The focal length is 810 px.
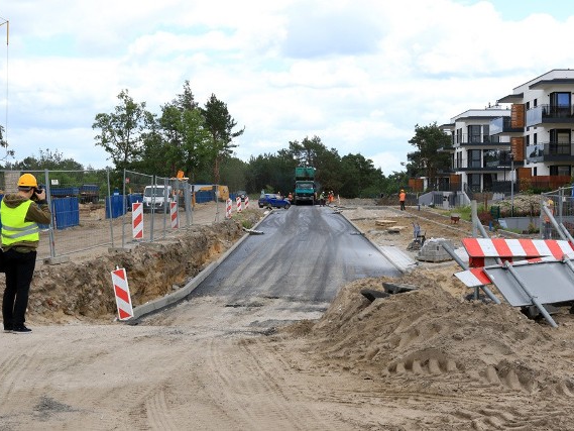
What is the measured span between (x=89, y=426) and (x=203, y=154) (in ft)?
188

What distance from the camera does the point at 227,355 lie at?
27.9 feet

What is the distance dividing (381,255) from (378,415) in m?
20.6

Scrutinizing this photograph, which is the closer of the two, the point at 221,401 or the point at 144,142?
the point at 221,401

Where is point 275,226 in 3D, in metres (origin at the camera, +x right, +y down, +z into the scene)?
(-0.58, 0.58, 42.04)

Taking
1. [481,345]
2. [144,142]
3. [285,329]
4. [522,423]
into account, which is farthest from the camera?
[144,142]

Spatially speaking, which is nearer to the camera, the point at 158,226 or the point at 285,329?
the point at 285,329

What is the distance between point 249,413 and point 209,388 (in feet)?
3.08

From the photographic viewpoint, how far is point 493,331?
7.87m

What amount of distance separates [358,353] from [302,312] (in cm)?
691

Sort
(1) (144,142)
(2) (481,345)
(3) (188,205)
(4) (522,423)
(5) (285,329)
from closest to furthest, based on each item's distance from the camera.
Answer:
(4) (522,423) < (2) (481,345) < (5) (285,329) < (3) (188,205) < (1) (144,142)

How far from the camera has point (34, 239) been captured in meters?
10.0

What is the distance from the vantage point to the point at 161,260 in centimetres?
2020

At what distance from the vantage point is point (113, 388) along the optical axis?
7040 millimetres

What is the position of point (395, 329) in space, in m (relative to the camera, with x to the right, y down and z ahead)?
(1.16, 1.21, 8.55)

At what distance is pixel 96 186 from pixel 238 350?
37.9 feet

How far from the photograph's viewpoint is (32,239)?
10010 mm

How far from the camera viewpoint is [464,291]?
1578 cm

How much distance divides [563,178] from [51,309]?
177 feet

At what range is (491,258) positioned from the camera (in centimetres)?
1113

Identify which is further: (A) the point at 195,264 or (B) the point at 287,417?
(A) the point at 195,264

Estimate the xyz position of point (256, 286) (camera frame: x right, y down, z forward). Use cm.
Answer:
(-72, 168, 1916)

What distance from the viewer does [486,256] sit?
35.7 feet
